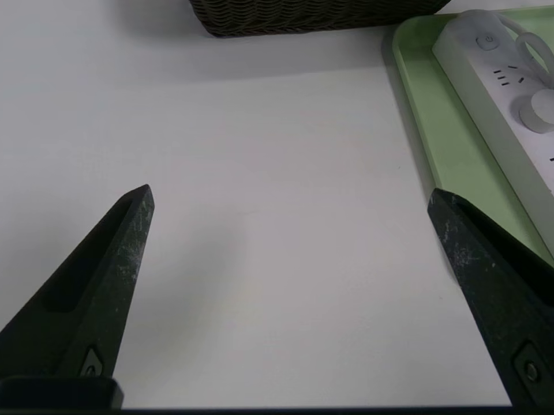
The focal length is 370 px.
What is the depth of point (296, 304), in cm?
26.2
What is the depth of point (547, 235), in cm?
27.4
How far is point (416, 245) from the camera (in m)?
0.280
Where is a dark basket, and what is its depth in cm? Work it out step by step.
Pixel: (232, 18)
Edges: (198, 18), (407, 18)
Span in pixels = 407 - 198 = 209 px
Real span ≈ 19.5 cm
Depth = focal length × real span / span in pixels = 370 × 19.5 / 209 = 34.5 cm
